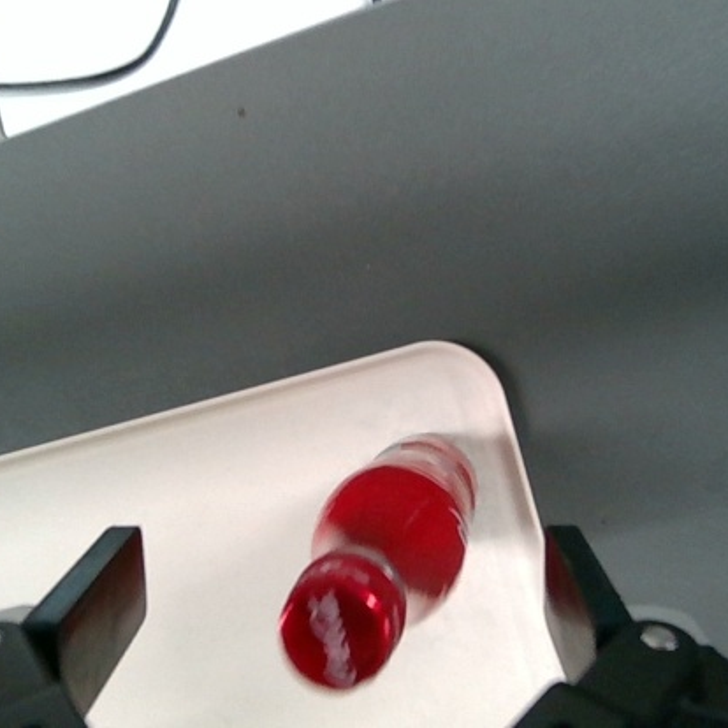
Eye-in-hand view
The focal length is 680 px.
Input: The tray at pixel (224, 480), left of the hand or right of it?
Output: I'm going with left.
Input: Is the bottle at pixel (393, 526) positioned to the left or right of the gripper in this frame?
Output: It's right for the bottle at pixel (393, 526).
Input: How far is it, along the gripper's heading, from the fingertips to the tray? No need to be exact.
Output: Around 18cm to go.
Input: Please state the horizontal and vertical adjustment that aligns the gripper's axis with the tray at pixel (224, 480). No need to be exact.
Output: Shift 7cm left and 6cm down.
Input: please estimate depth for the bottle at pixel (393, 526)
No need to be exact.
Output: I'd say 20cm.
